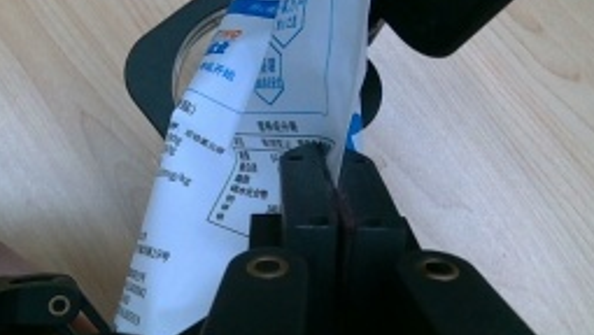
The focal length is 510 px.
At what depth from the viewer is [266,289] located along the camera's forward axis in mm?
68

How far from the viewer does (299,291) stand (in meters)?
0.068

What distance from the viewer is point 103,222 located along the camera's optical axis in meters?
0.241

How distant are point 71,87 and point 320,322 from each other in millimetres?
213

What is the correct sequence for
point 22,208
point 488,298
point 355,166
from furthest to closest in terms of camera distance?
point 22,208 > point 355,166 > point 488,298

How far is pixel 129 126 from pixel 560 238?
0.745 feet

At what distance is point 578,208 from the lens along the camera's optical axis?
10.58 inches

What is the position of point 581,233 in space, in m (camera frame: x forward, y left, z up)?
(0.267, -0.148, -0.035)

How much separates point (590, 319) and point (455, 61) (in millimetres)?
150

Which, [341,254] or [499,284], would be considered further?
[499,284]

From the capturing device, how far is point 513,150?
269 mm

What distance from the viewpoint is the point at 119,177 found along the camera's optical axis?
9.65 inches

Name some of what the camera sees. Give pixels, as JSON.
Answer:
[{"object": "black ring-shaped holder", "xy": [178, 54]}]

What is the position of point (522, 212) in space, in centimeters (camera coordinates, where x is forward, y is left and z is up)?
(26.5, -11.7, -2.4)

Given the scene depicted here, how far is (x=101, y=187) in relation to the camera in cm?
24.3

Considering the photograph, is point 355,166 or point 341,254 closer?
point 341,254

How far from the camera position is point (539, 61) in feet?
0.911

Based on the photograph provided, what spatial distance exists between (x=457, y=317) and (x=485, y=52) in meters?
0.240
